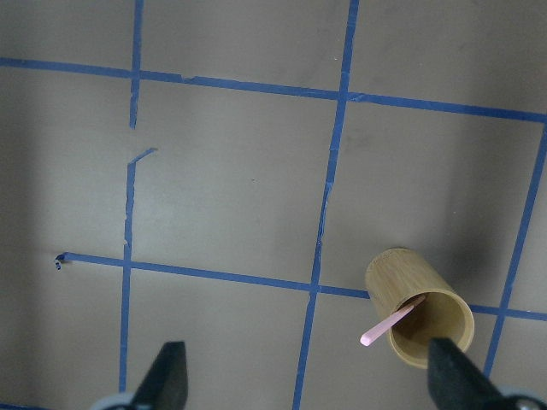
> Estimate the real-world distance between the point at <257, 385> and the point at <269, 256>. (Unit: cm) Digits only.
18.5
> distance from camera to the point at <257, 385> in cm? Digits only.
54.0
> How far off is the point at <70, 212> from whoever took this picture in cm? Digits only.
50.9
> is the camera less than 30 centimeters away from the point at <28, 300>
Return a boolean.
False
> How much distance separates the camera from the point at <424, 259> in cm? Digits only.
49.1
> Tell me which of the point at <162, 132> and the point at <386, 298> is more distant from the lens.
point at <162, 132>
> Depth reading at the point at <269, 256> in cm? Digits only.
50.3
